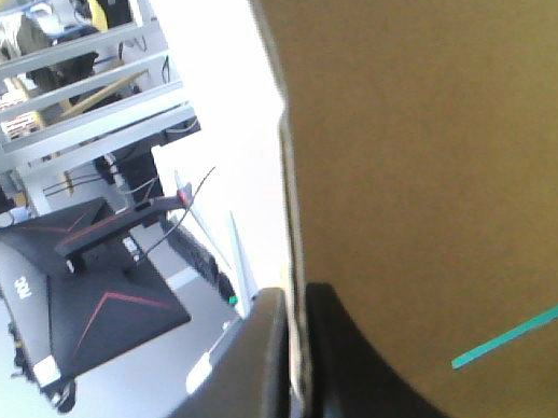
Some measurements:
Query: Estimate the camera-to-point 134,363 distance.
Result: 2.61 m
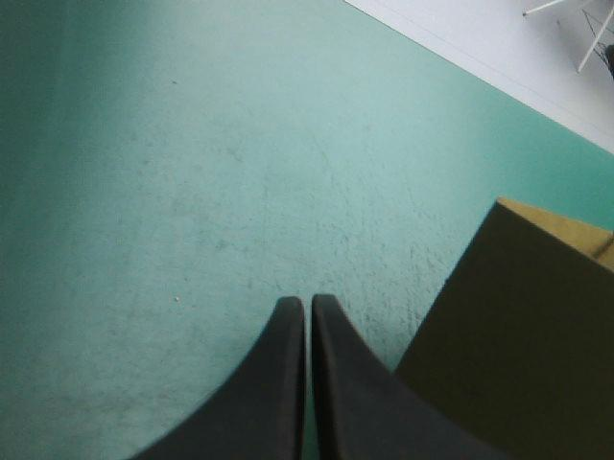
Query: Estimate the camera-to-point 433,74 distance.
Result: 0.60 m
